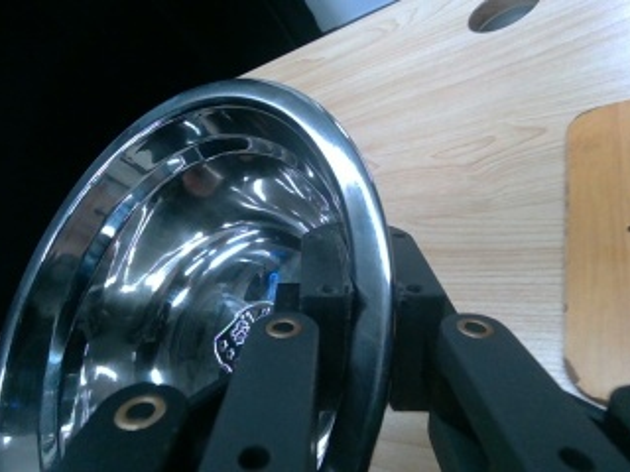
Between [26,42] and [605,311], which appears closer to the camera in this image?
[605,311]

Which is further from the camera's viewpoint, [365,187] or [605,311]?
[605,311]

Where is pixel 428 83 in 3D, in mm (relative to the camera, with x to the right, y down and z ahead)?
(81, -109, 305)

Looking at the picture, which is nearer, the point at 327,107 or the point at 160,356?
the point at 160,356

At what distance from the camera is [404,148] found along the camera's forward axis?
278mm

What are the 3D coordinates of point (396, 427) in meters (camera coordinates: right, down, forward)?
(0.034, 0.080, 0.178)

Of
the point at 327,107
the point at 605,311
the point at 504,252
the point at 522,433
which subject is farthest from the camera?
the point at 327,107

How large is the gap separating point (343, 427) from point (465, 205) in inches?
6.97

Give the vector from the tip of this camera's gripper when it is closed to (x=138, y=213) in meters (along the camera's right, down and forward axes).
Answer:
(-0.079, -0.015, 0.057)

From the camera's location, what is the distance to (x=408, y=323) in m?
0.07

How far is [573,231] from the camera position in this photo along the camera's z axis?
0.587ft

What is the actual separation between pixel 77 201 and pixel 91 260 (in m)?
0.02

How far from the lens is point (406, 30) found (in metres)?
0.37

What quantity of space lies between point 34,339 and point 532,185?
0.22m

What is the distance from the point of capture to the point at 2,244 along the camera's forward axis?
1040mm

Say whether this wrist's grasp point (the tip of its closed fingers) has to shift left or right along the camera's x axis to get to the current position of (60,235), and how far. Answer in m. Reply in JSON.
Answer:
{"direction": "left", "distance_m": 0.105}

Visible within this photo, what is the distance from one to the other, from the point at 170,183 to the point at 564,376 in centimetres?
16.2

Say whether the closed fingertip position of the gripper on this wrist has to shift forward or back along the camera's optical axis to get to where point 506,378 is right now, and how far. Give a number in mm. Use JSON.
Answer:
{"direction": "back", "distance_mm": 55}

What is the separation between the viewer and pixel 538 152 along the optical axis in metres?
0.21

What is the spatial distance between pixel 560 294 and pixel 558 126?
0.10 metres

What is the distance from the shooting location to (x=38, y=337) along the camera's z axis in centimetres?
15.1

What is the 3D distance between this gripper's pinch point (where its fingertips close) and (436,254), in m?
0.12

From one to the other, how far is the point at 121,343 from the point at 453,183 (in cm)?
18.2

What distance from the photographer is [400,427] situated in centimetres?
17.7

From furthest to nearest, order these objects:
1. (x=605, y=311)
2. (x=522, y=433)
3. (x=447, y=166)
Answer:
1. (x=447, y=166)
2. (x=605, y=311)
3. (x=522, y=433)

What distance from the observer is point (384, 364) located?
71 millimetres

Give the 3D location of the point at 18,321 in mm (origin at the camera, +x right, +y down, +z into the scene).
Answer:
(-101, 29, 145)
